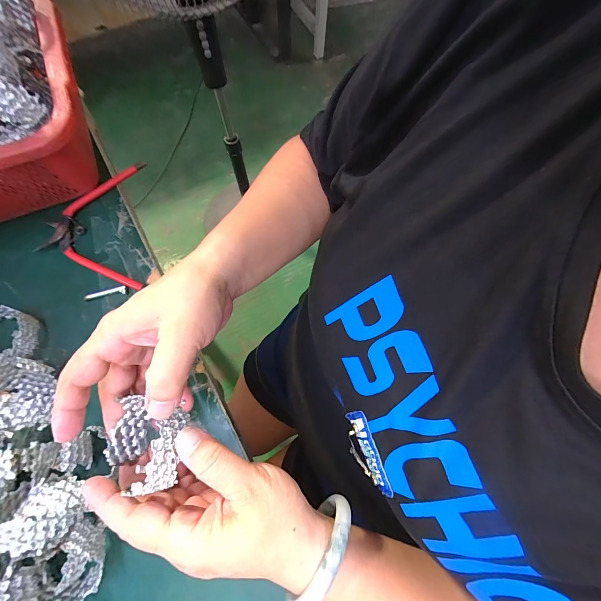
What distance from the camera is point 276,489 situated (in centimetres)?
17.9

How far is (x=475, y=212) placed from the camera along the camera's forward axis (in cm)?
14.8

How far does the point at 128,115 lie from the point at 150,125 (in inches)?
3.39

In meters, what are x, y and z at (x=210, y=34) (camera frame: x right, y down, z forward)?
(-0.163, -0.481, 0.544)

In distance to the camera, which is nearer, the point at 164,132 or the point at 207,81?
the point at 207,81

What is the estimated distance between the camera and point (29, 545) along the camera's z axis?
20.3cm

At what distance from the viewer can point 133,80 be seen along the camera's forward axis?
4.213ft

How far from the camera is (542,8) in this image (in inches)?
4.83

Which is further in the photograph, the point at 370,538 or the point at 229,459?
the point at 370,538

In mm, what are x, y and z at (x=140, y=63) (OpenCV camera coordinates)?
(-660, -978, 1243)

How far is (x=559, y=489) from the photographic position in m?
0.126

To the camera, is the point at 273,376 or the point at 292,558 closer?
the point at 292,558

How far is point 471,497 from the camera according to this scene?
0.147 meters

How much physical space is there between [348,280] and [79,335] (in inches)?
11.17

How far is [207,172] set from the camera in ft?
4.050

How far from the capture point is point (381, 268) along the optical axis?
0.604ft

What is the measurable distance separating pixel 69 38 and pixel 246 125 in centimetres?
71.8

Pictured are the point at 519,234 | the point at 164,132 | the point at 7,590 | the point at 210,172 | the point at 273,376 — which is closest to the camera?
the point at 519,234

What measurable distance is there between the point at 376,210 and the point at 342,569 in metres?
0.215

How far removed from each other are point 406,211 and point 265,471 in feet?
0.580

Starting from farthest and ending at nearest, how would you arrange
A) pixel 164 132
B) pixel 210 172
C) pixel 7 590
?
pixel 164 132
pixel 210 172
pixel 7 590

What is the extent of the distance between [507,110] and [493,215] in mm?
46

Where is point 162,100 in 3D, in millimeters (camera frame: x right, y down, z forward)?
(-613, -889, 1337)
